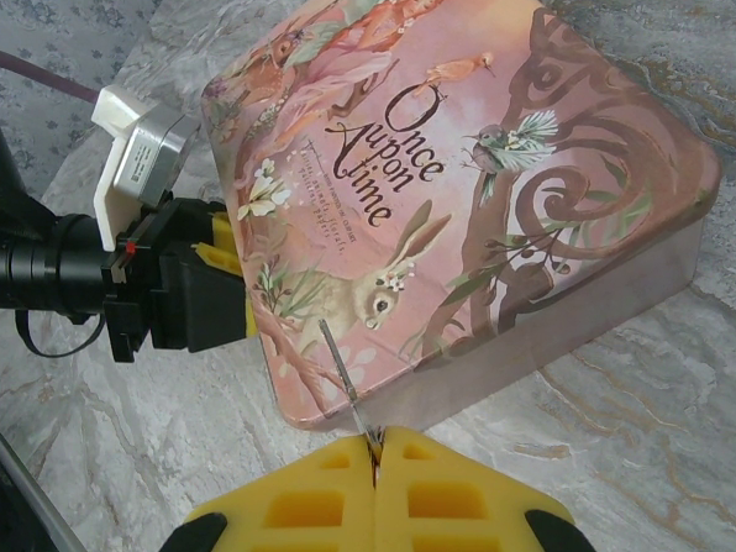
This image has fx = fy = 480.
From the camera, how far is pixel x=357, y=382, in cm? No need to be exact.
Pixel x=357, y=382 sits about 18 cm away.
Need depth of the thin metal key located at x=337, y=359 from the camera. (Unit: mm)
Approximately 188 mm.
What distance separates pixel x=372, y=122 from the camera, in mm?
Depth: 228 mm.
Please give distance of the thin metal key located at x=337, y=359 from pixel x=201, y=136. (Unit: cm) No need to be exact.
35 cm or so.
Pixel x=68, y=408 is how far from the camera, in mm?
It's 404 mm away.
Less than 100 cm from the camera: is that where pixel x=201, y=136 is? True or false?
True
